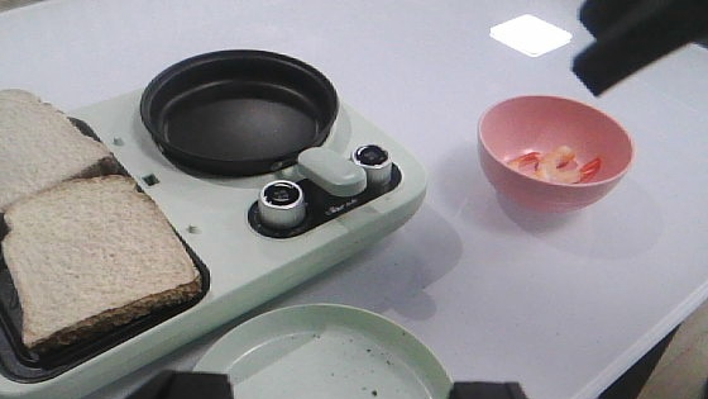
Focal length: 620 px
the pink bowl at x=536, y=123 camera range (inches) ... 23.5
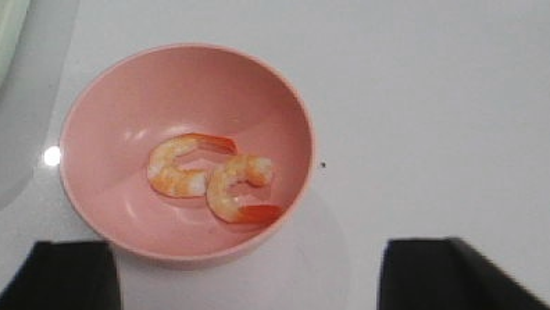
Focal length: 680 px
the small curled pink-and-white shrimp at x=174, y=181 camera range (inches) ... 15.7
